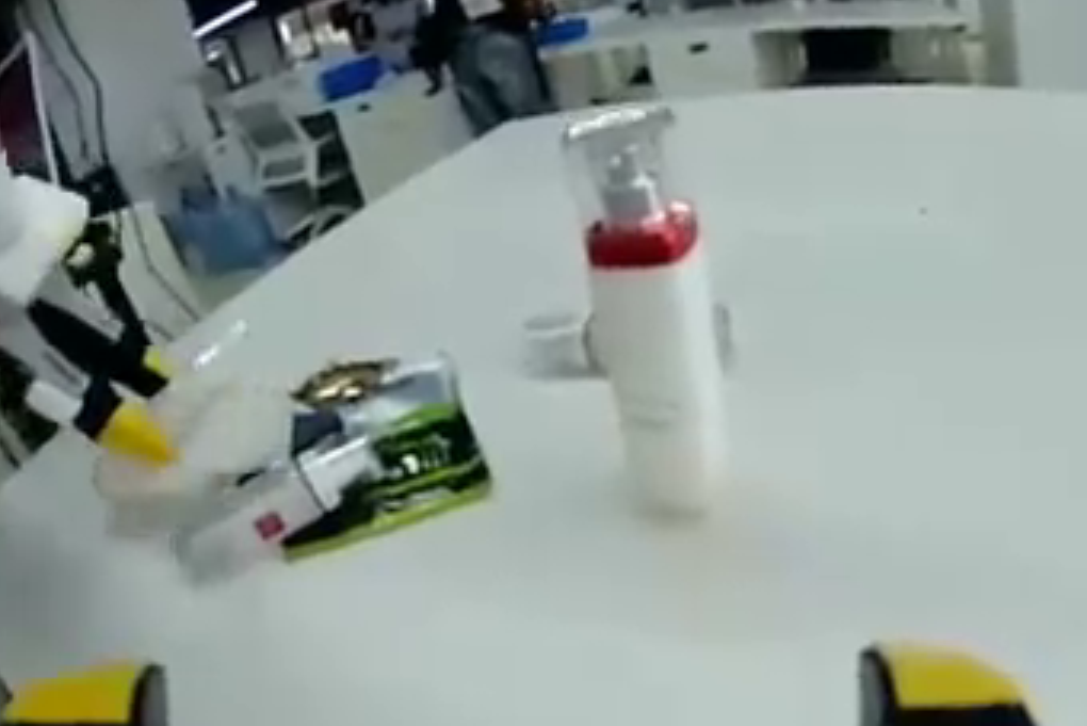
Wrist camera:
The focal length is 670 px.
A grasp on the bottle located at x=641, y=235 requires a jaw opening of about 44 millimeters.
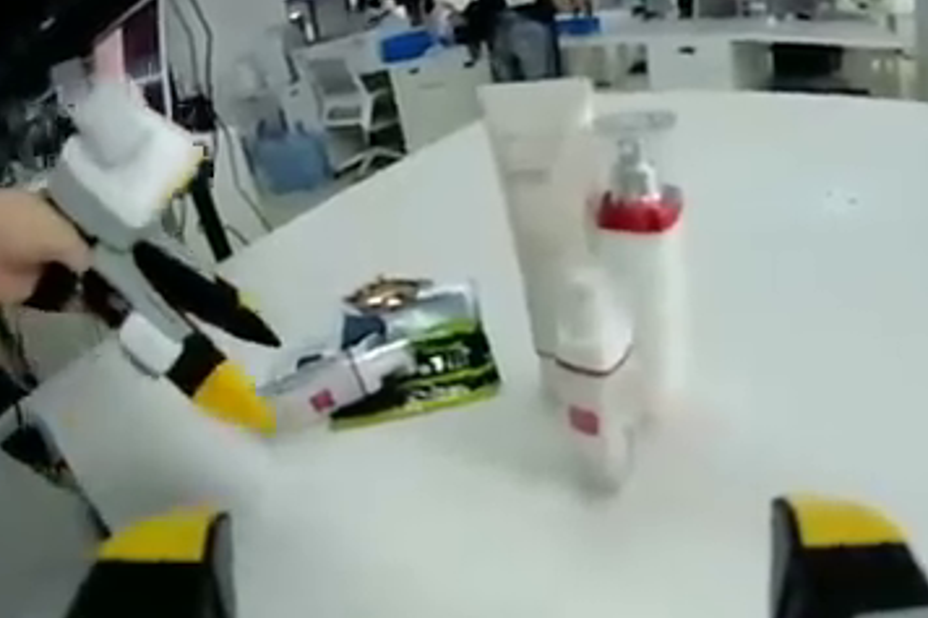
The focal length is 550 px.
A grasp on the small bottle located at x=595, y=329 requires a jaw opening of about 31 millimeters.
